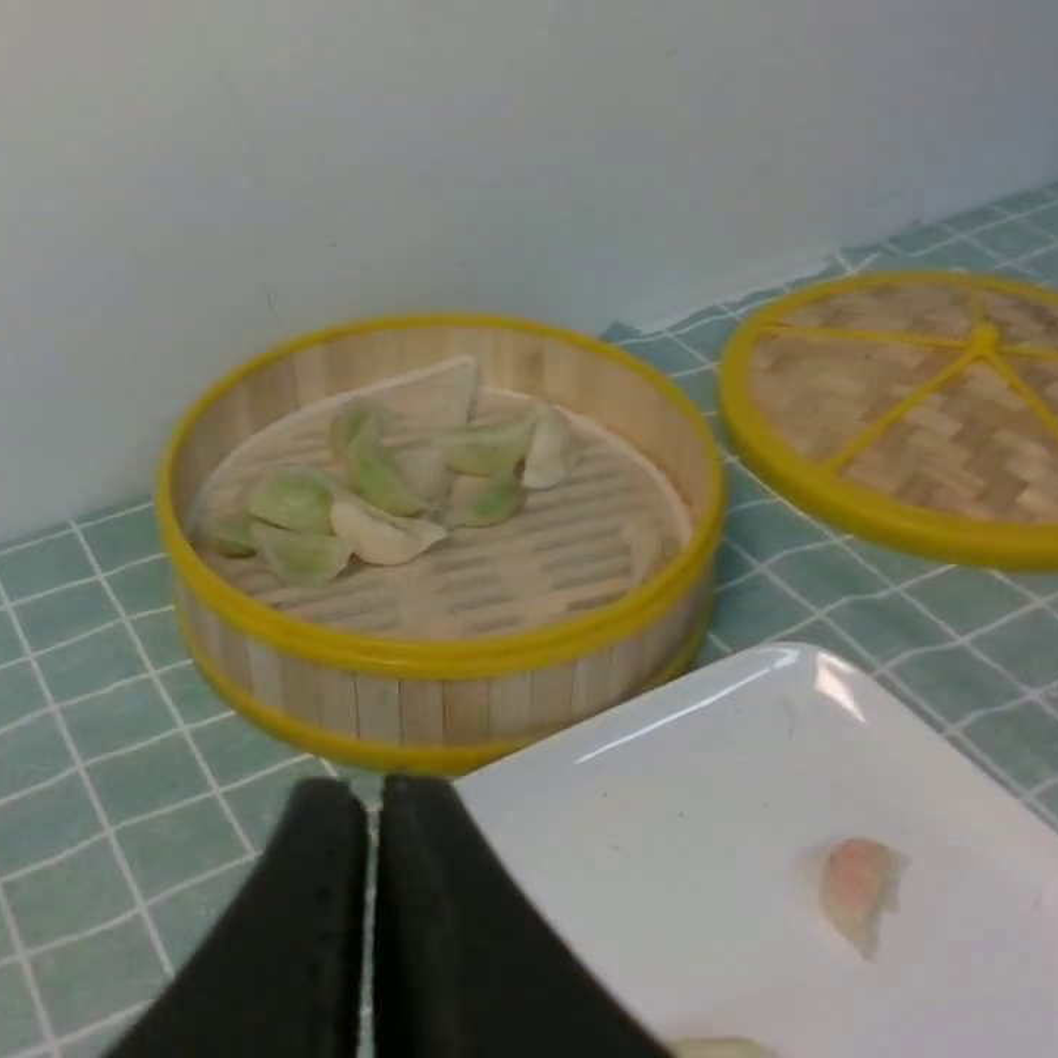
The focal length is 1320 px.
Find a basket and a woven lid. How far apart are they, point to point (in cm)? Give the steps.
Basket: pixel (418, 666), depth: about 51.6 cm
Woven lid: pixel (973, 416), depth: about 68.3 cm
Difference in the image plane: about 31.5 cm
Depth difference = 68.3 - 51.6 = 16.7 cm
Distance = sqrt(difference in the image plane^2 + depth difference^2) = sqrt(31.5^2 + 16.7^2) = 35.7 cm
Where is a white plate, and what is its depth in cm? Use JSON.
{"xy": [660, 817], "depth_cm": 53.1}
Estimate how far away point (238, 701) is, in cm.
57.9
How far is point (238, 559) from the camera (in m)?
0.617
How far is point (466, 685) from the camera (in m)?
0.523
